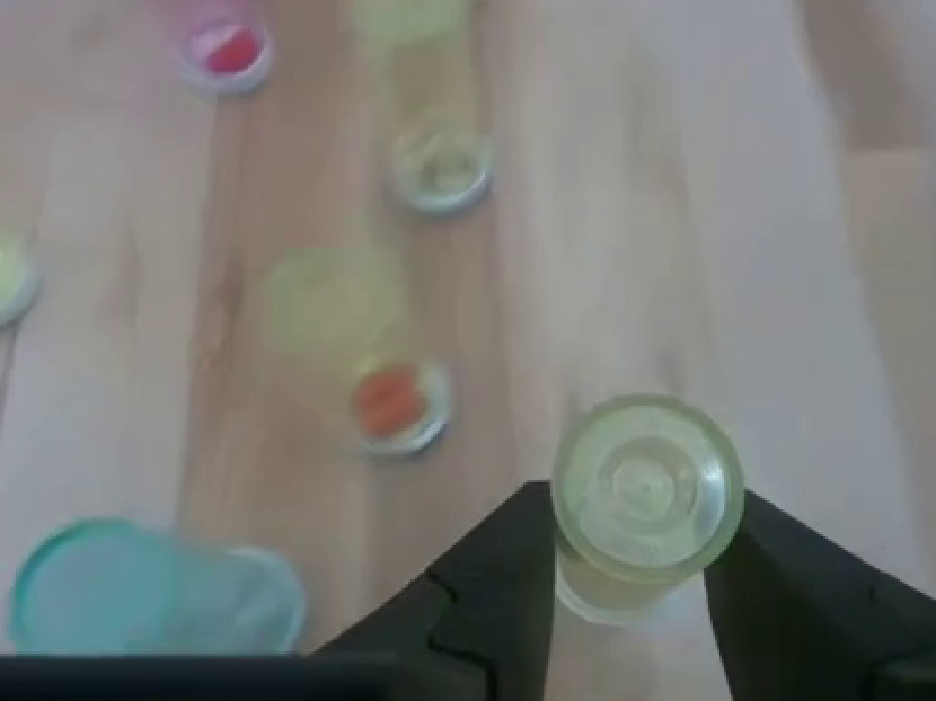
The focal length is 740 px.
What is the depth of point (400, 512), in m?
0.171
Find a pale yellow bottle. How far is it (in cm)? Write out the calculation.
Position in the image: (425, 152)
Edges: (377, 97), (480, 82)
Size in pixels = √((480 - 377)² + (97 - 82)²) = 104 px
Physical size ≈ 3.0 cm
Depth = focal length · physical size / size in pixels = 740 · 3.0 / 104 = 21.3 cm
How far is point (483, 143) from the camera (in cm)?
19.9
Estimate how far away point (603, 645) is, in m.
0.163
